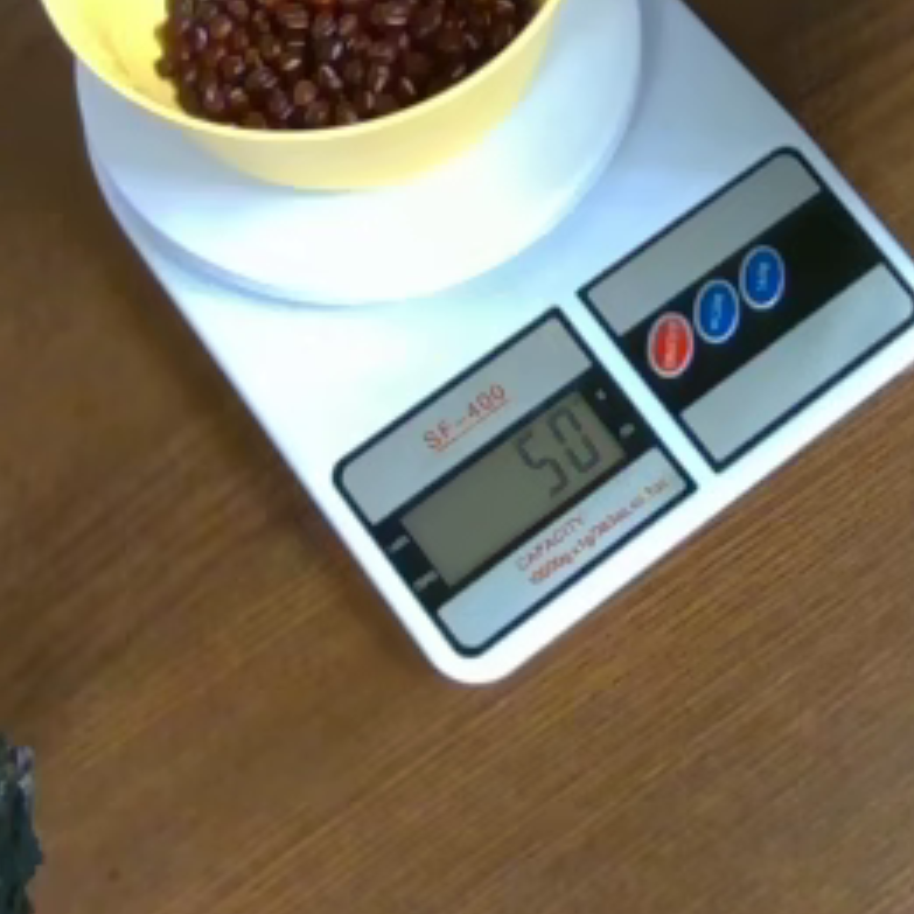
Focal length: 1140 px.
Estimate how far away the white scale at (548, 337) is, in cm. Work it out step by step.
Physical size ≈ 15.1 cm
Edges: (250, 406), (722, 49)
Size in pixels = √((722 - 250)² + (406 - 49)²) = 592 px
Depth = focal length × physical size / size in pixels = 1140 × 15.1 / 592 = 29.1 cm
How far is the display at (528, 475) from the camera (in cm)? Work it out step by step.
Physical size ≈ 5.1 cm
Edges: (426, 551), (601, 422)
Size in pixels = √((601 - 426)² + (551 - 422)²) = 217 px
Depth = focal length × physical size / size in pixels = 1140 × 5.1 / 217 = 26.8 cm
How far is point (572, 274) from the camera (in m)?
0.280
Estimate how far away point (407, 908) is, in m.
0.261
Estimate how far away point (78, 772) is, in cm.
27.1
